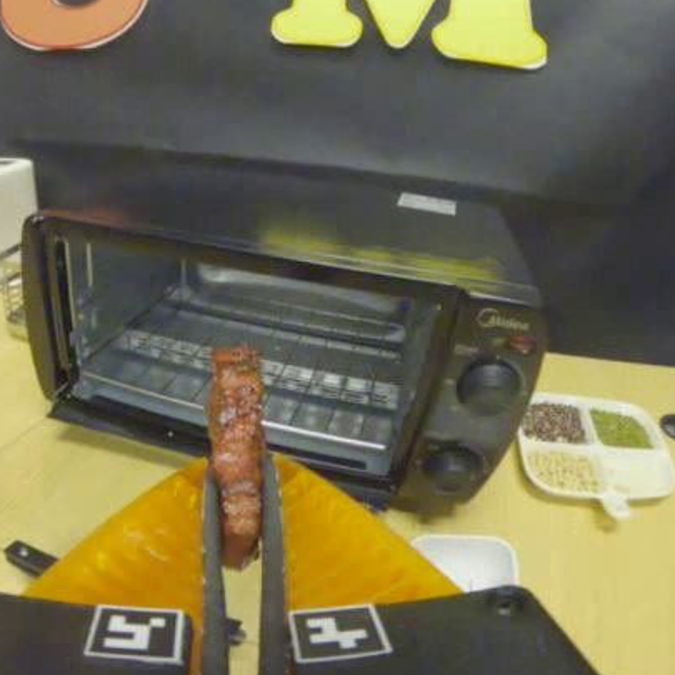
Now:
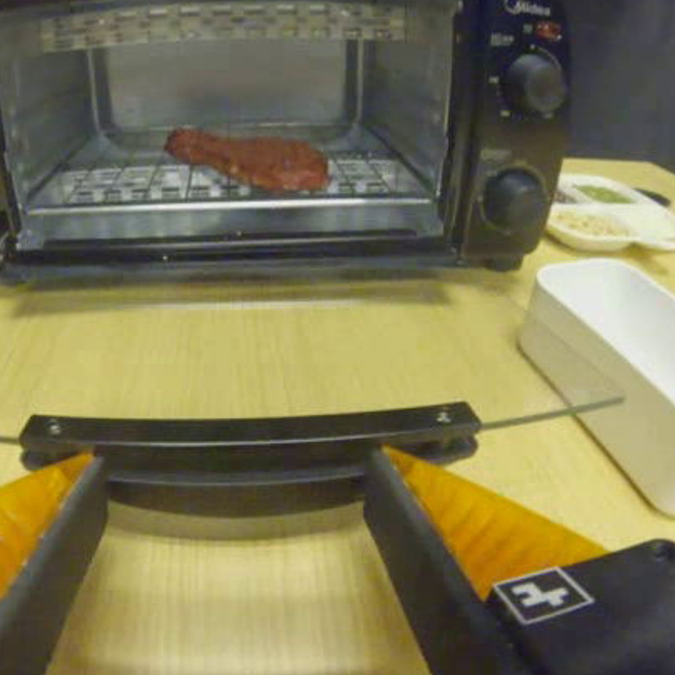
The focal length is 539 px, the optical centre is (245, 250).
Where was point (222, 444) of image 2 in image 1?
hidden
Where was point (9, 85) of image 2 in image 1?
[80, 281]
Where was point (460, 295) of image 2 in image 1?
[392, 517]
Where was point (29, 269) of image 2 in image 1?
[75, 412]
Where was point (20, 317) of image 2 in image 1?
[64, 440]
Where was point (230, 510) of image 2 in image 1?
hidden
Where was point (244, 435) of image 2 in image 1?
hidden
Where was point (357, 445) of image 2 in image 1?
hidden
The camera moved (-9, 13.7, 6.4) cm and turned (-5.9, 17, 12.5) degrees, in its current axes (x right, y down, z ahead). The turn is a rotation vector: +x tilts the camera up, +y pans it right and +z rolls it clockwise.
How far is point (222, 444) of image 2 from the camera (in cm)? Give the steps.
Match in image 1: hidden, so can't triangulate
Depth ≈ 13.7 cm
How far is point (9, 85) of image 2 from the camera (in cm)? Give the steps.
Match in image 1: (80, 281)
Lens distortion: too large to triangulate
Depth ≈ 28.0 cm
